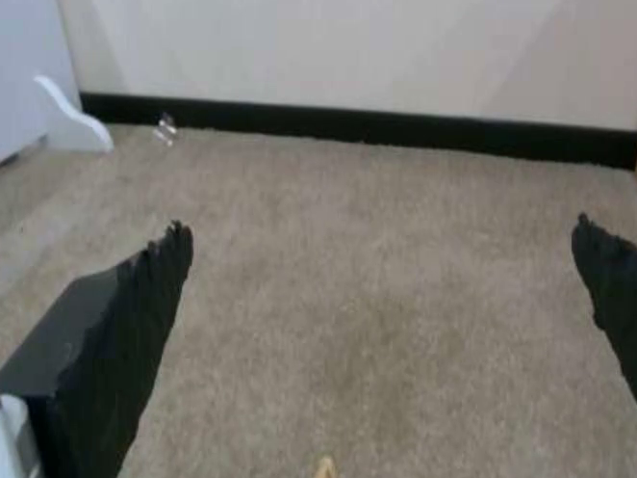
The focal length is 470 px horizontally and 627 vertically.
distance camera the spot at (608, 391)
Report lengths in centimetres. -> 45.8 cm.
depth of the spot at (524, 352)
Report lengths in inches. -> 19.8 in.
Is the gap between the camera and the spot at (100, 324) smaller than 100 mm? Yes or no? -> Yes.
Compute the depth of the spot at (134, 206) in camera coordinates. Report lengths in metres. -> 0.780 m.
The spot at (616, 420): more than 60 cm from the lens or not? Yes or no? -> No.
